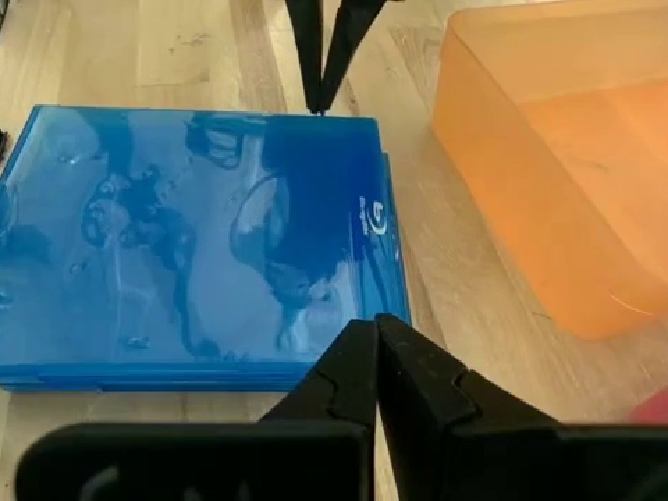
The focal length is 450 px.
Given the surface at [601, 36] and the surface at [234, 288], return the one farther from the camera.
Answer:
surface at [601, 36]
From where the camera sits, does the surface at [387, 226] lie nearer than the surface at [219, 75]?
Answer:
Yes
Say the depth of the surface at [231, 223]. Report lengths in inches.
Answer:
7.5
